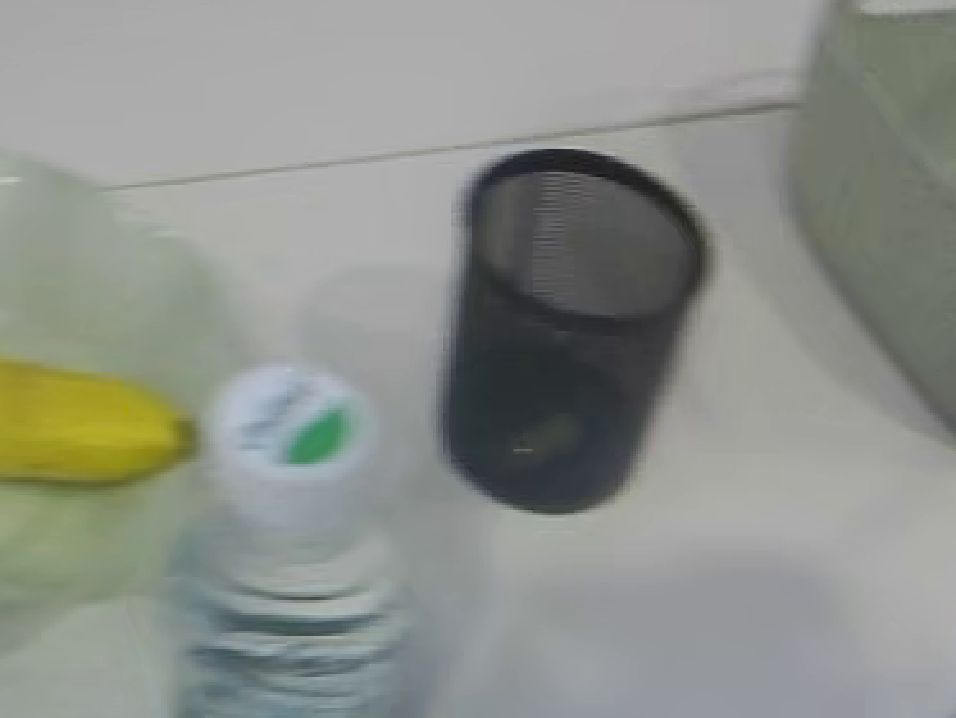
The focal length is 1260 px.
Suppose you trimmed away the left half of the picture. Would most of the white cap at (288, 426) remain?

no

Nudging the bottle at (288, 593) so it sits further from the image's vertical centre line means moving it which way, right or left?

left

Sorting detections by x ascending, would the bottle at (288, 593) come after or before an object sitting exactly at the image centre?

before

